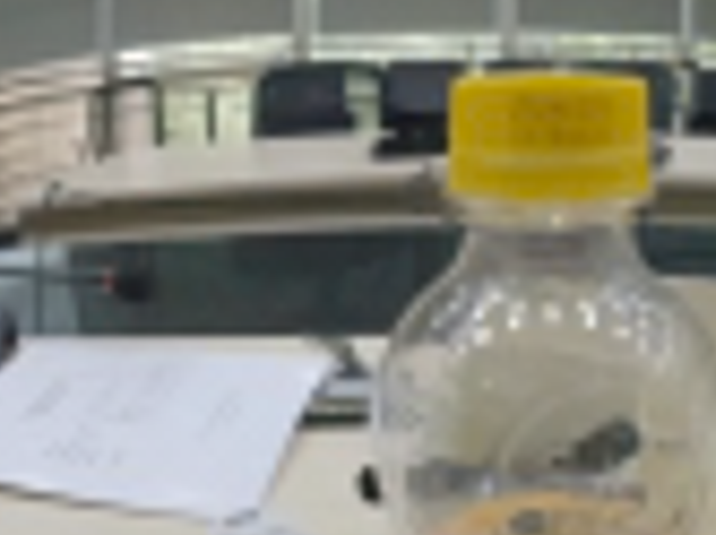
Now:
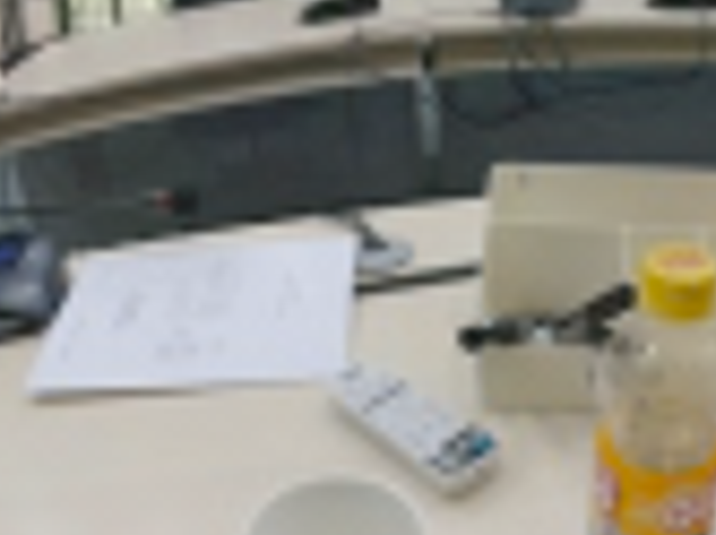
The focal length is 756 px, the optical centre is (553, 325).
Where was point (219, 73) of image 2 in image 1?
[277, 197]
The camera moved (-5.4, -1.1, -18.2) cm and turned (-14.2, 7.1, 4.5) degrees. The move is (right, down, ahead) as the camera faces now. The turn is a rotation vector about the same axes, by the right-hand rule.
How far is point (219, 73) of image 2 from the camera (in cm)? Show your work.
Same point in image 1: (277, 197)
Lens distortion: too large to triangulate
Estimated depth ≈ 155.3 cm
